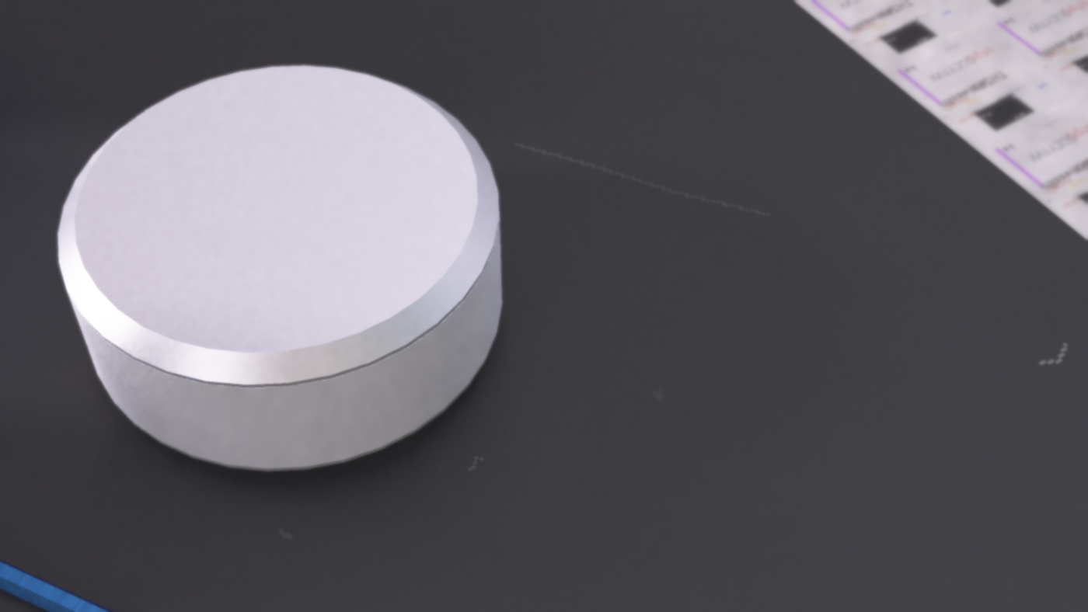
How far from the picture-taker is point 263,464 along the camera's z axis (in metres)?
0.282

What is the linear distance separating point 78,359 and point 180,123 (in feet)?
0.174

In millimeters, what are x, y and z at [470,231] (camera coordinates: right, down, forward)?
(-14, -14, 282)

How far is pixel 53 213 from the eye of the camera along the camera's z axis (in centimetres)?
33.3

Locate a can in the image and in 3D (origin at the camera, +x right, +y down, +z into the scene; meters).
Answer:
(285, 266), at (-0.048, -0.007, 0.276)

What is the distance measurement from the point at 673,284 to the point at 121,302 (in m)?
0.116

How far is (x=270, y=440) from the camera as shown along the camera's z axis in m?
0.276

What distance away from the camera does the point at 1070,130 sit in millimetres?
1740

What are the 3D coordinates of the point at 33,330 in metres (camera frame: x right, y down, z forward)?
(-0.106, 0.005, 0.311)

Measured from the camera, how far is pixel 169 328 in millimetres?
266

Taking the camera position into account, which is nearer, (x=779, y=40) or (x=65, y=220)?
(x=65, y=220)

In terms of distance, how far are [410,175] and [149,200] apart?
0.050 m

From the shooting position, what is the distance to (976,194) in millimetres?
338

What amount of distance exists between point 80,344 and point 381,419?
7.3 centimetres

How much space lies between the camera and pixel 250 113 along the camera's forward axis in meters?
0.303

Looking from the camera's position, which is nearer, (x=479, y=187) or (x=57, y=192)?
(x=479, y=187)

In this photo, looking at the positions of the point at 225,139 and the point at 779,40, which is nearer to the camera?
the point at 225,139

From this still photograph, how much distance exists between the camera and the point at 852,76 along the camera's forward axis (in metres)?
0.364
